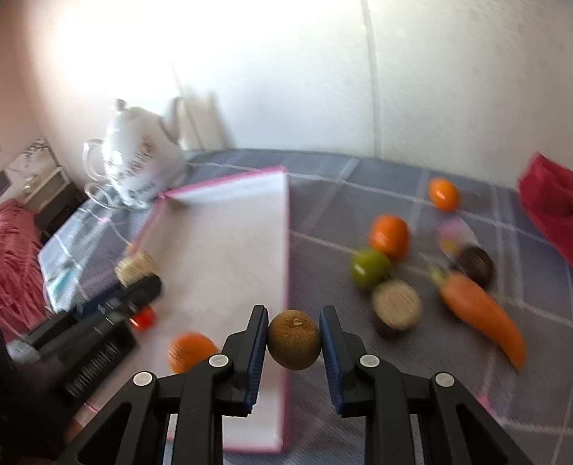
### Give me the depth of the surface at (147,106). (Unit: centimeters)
About 52.5 cm

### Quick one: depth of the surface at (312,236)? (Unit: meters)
About 0.257 m

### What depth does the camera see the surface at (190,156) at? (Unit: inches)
About 20.5 in

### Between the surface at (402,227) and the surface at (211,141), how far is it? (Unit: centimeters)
About 45.4 cm

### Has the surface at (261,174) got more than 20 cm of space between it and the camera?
Yes

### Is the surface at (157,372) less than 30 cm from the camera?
Yes

